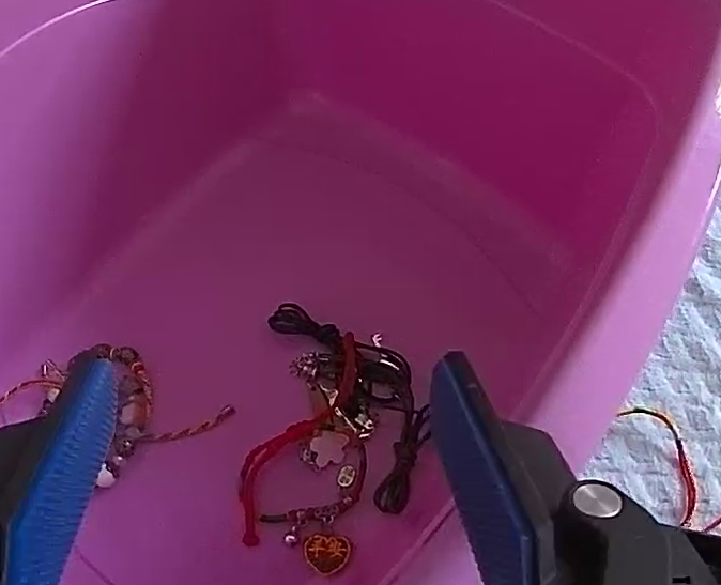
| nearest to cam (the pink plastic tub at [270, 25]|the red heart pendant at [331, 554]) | The red heart pendant. |
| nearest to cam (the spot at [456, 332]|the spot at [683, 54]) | The spot at [683, 54]. |
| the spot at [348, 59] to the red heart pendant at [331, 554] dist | 10 inches. |
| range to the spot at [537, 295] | 13 inches. |
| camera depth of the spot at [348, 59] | 14 inches. |
